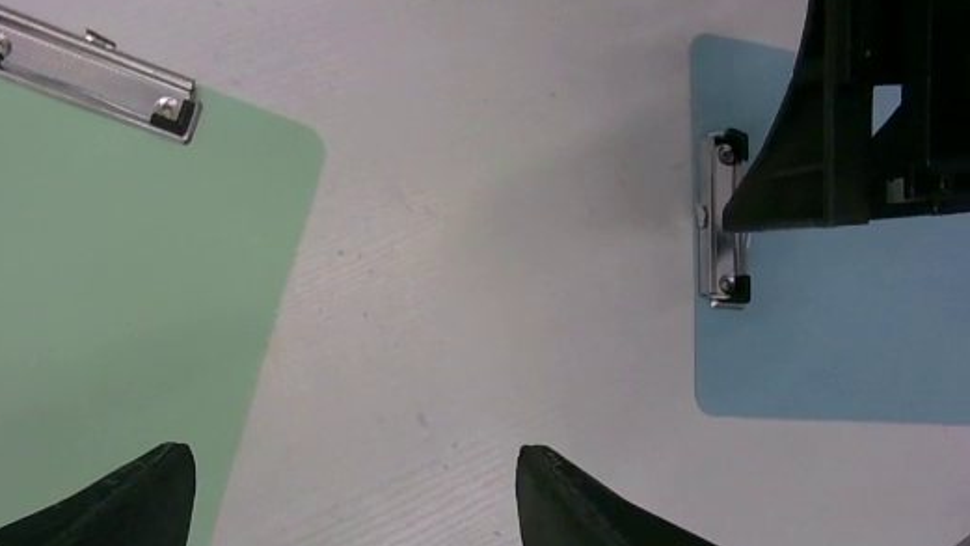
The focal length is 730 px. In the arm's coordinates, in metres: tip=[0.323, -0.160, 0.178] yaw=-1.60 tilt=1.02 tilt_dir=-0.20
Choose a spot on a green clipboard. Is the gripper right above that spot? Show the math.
Green clipboard: at (30, 284)
Spot straight below the gripper: (257, 459)
Gap right in the image ~ -0.098 m
Gap up in the image ~ 0.074 m
Image right, in the arm's axes = (cos(yaw), sin(yaw)) = (cos(-1.60), sin(-1.60)) = (-0.029, -1.000)
Image up, in the arm's axes = (-sin(yaw), cos(yaw)) = (1.000, -0.029)
Move = gap right * image right + gap up * image up = -0.098 * (-0.029, -1.000) + 0.074 * (1.000, -0.029) = (0.077, 0.096) m
Goal = tip + move = (0.323, -0.160) + (0.077, 0.096) = (0.400, -0.064) m
Length of the move = sqrt(0.077**2 + 0.096**2) = 0.123 m
Lined up (within 0.02 m)? 0.123 >= 0.02, so no
